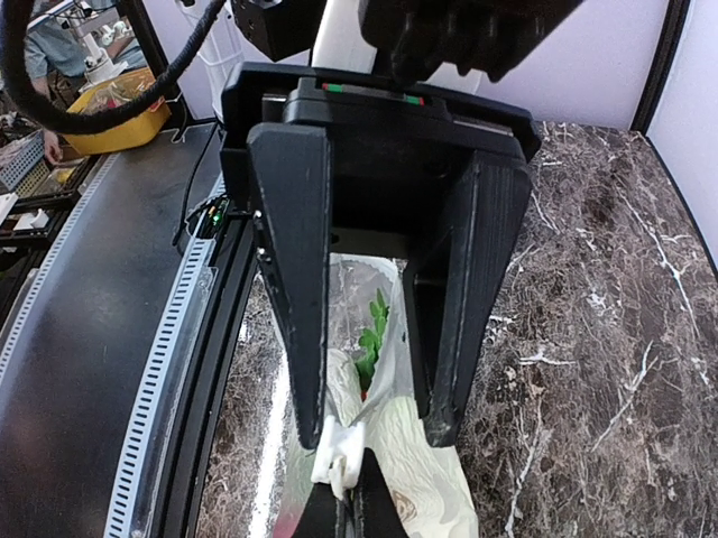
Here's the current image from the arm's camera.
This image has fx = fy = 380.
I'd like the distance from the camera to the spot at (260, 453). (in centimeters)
About 38.1 cm.
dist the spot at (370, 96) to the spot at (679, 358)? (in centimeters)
About 51.4 cm.
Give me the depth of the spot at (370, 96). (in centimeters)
About 9.8 cm.
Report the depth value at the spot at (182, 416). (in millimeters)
About 414 mm.
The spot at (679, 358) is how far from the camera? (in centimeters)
About 35.5 cm.
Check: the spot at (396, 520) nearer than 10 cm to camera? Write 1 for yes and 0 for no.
1
